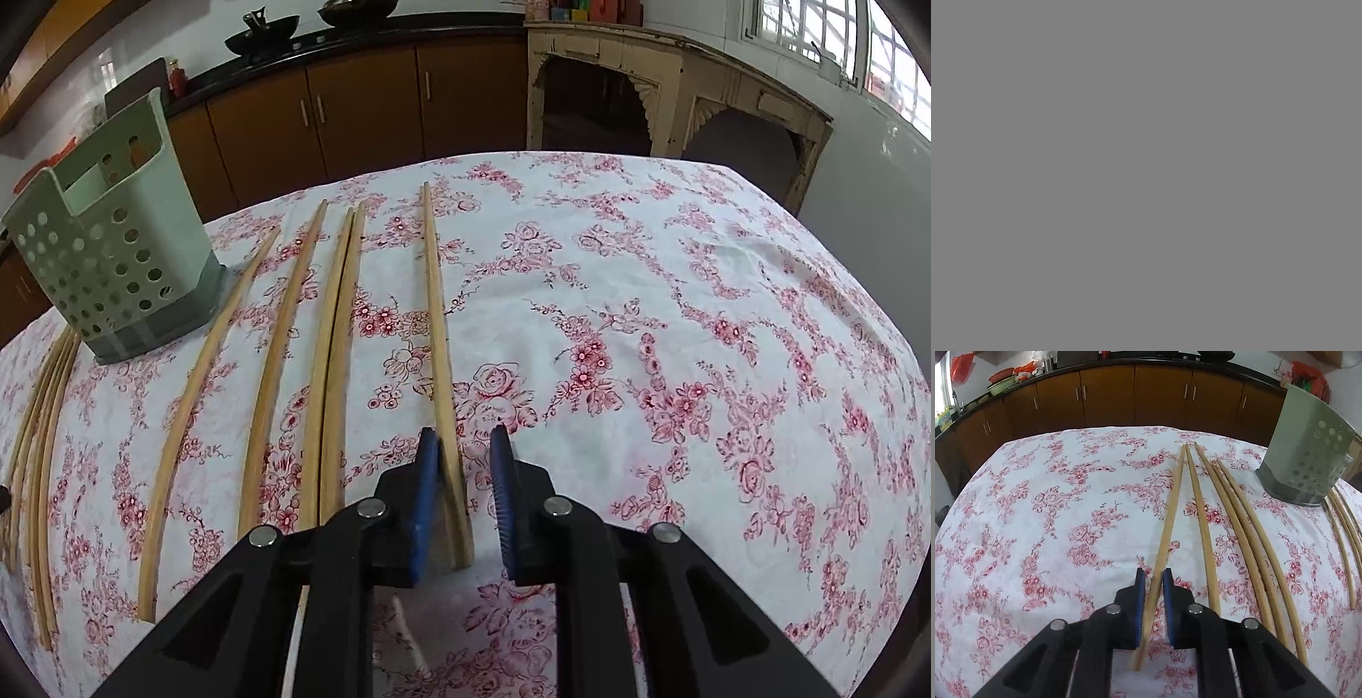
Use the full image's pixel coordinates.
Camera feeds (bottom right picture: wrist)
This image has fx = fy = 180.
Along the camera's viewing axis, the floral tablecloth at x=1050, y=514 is 164 millimetres out.
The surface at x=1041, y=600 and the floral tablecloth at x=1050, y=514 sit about 86 millimetres from each other.
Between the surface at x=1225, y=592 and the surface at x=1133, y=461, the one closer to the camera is the surface at x=1225, y=592.
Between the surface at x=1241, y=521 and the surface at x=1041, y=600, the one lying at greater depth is the surface at x=1241, y=521.
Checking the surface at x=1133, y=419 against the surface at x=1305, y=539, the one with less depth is the surface at x=1305, y=539.
